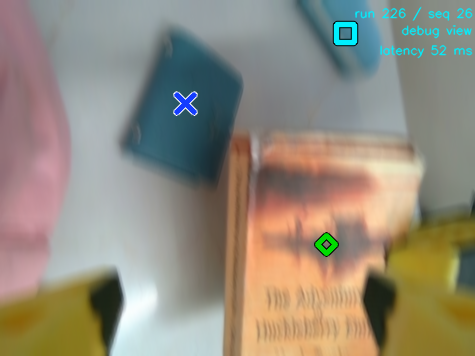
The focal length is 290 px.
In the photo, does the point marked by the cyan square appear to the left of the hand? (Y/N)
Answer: N.
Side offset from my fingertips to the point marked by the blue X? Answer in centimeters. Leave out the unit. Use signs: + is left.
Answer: 4.3
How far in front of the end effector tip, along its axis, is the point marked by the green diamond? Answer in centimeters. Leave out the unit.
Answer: 7.8
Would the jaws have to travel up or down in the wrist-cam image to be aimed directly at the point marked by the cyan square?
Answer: up
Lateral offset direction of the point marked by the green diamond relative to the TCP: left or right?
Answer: right
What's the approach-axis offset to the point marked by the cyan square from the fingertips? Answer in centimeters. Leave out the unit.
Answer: 31.8
